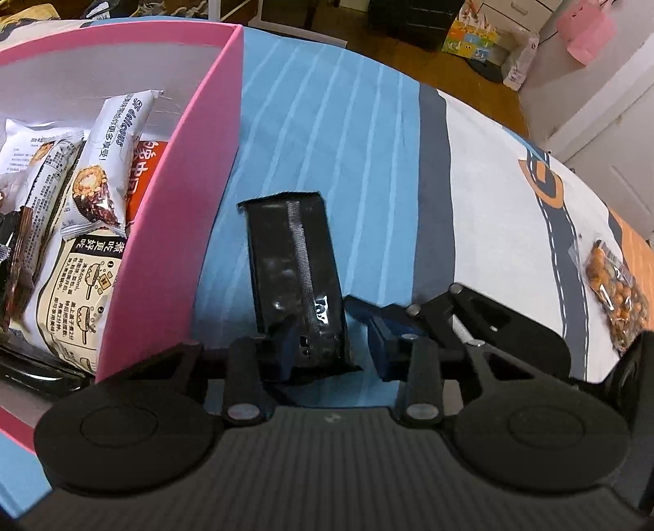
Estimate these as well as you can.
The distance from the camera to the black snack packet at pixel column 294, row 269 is 0.18 m.
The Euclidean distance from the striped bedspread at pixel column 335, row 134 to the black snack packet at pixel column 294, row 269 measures 0.12 m.
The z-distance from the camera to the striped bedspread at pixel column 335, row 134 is 0.24 m.
